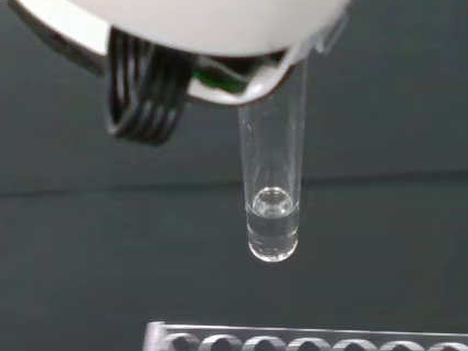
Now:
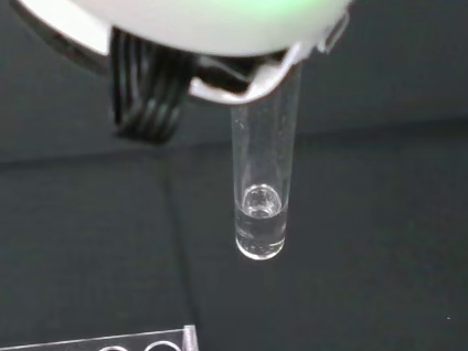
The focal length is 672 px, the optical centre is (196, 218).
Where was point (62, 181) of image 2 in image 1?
[439, 193]
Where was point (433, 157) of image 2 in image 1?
out of view
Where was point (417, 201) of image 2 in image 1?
out of view
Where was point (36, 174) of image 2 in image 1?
[414, 186]
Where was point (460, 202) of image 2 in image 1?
out of view
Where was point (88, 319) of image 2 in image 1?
out of view
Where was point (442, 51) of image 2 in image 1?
out of view
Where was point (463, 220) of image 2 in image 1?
out of view
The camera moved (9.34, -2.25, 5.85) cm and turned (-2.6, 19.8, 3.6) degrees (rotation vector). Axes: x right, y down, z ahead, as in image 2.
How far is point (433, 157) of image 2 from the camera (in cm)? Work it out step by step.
In image 1: out of view, so can't triangulate
Depth by eye ≈ 52.1 cm
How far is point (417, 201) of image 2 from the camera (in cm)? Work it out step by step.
In image 1: out of view, so can't triangulate
Depth by eye ≈ 49.1 cm
